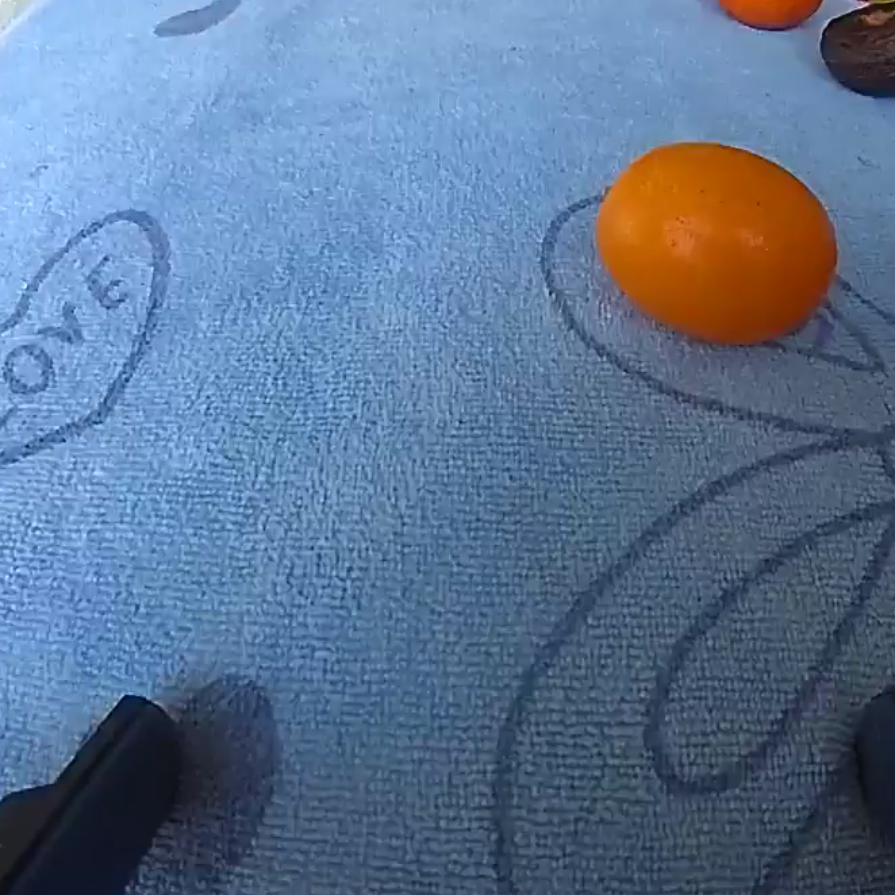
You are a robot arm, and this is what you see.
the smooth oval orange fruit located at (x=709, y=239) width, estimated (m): 0.043
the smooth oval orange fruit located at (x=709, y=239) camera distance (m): 0.135
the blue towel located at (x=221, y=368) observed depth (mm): 153
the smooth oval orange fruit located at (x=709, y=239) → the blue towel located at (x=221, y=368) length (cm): 9.3
